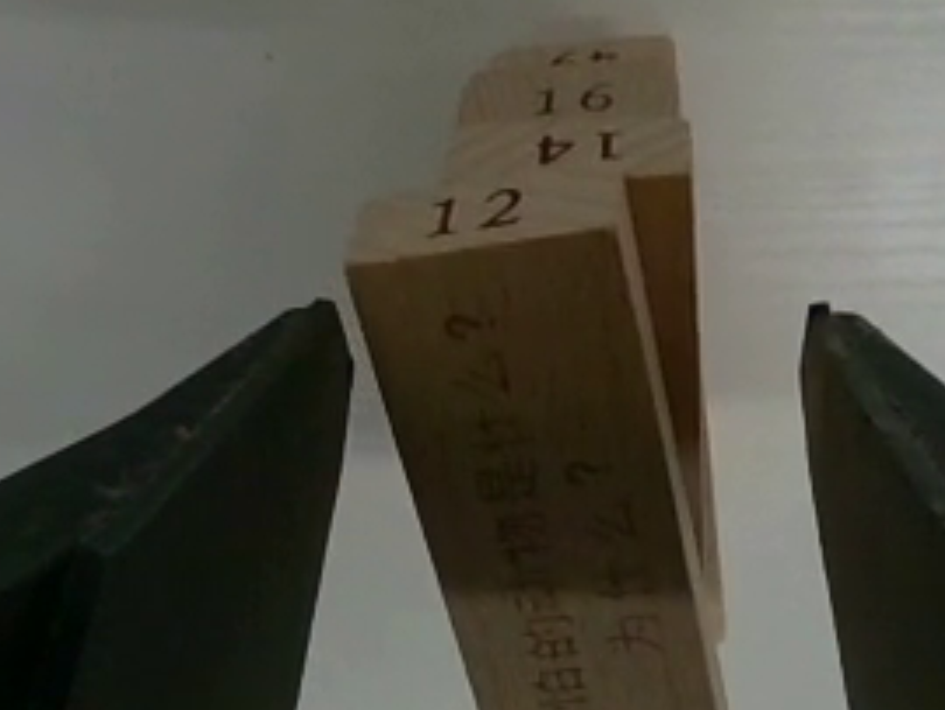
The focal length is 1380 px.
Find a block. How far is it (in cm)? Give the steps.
Pixel: (495, 288)
Endpoints: (424, 534), (678, 484)
Size in pixels = sqrt((678 - 424)^2 + (534 - 484)^2) = 259 px
Real size ≈ 2.4 cm
Depth = focal length * real size / size in pixels = 1380 * 2.4 / 259 = 12.8 cm
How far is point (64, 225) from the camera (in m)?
0.197
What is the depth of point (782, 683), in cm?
23.6
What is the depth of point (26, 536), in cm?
8.4
